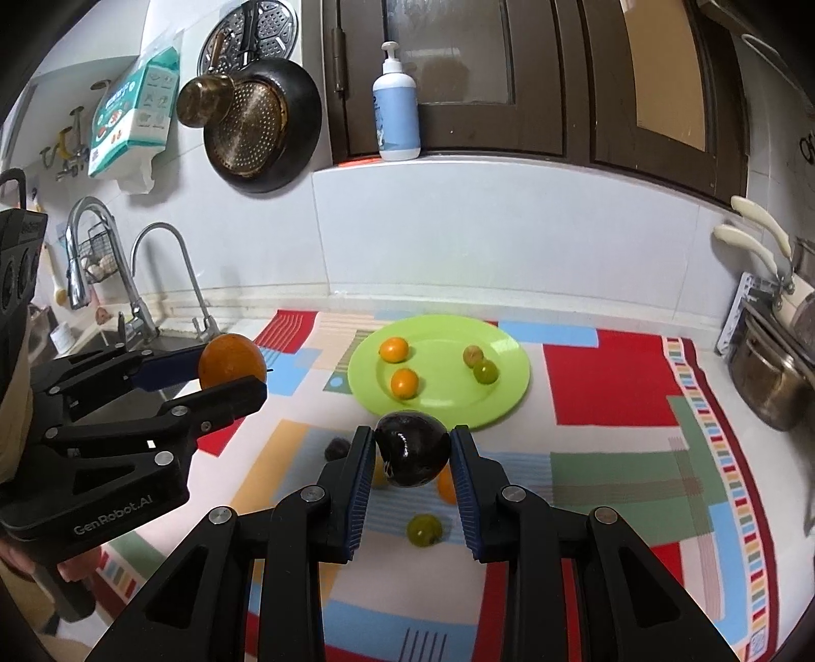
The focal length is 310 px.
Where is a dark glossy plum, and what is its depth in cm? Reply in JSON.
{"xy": [413, 453], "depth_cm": 10.8}
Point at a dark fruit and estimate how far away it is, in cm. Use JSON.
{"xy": [337, 448], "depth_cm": 27.7}
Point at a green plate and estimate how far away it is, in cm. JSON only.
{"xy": [510, 367], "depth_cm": 36.8}
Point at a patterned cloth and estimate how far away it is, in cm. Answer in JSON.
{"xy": [612, 377], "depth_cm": 35.6}
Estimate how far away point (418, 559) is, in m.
0.20
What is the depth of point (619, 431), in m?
0.29
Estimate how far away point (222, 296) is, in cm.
55.3
